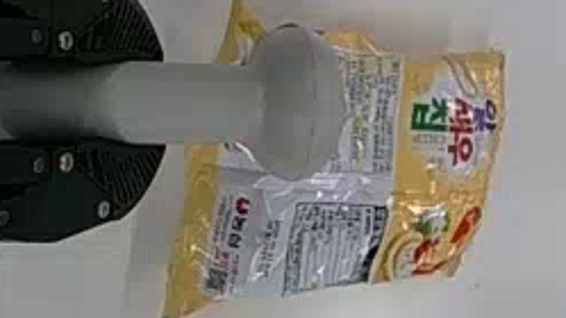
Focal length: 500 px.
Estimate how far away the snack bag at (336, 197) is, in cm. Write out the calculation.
True size ≈ 15.6 cm
Opposite edges: (323, 286), (360, 35)
Size in pixels = √((360 − 323)² + (286 − 35)²) = 254 px
Depth = focal length × true size ÷ size in pixels = 500 × 15.6 ÷ 254 = 30.7 cm
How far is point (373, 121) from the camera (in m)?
0.31
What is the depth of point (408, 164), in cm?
31.4
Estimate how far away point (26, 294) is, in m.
0.27
